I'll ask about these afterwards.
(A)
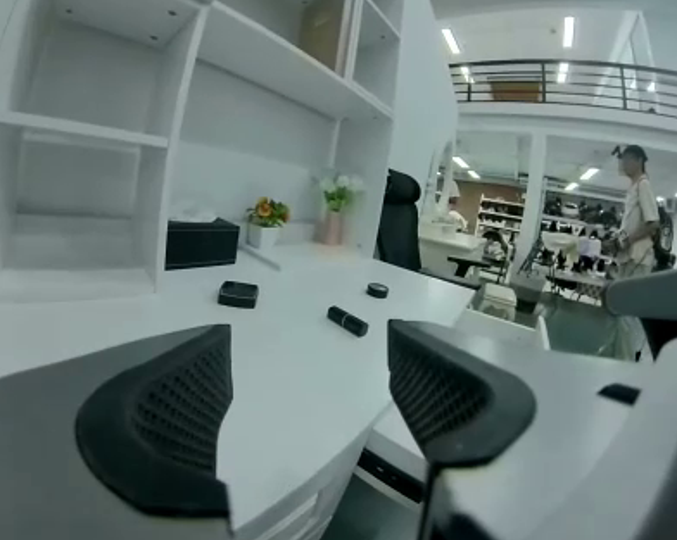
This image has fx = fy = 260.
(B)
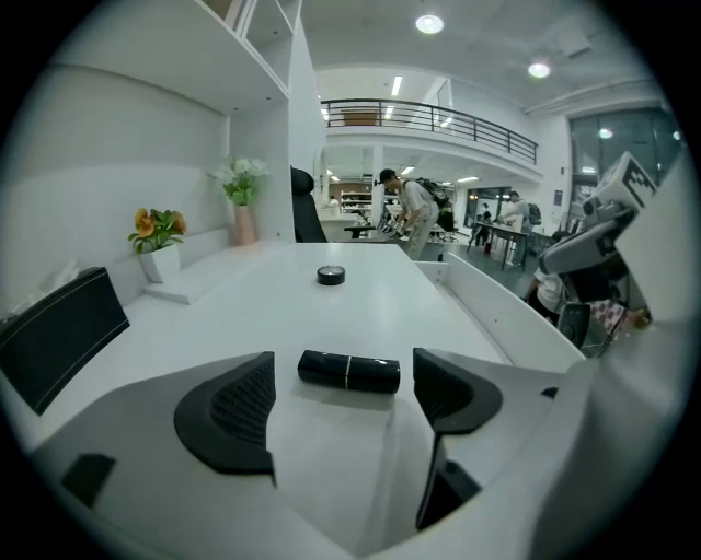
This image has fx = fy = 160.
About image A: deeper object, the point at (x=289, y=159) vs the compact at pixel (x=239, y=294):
the point at (x=289, y=159)
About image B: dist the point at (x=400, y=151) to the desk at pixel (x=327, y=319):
489 centimeters
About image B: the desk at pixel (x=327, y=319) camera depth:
19 centimeters
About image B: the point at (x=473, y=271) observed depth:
40 centimeters
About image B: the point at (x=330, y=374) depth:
10 centimeters
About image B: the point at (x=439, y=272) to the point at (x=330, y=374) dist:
55 centimeters
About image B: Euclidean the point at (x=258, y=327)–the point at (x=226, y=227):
51 centimeters
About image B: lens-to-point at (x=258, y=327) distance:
17 centimeters
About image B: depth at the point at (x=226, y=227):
48 centimeters
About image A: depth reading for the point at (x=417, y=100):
140 centimeters
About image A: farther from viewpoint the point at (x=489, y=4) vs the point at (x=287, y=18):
the point at (x=489, y=4)
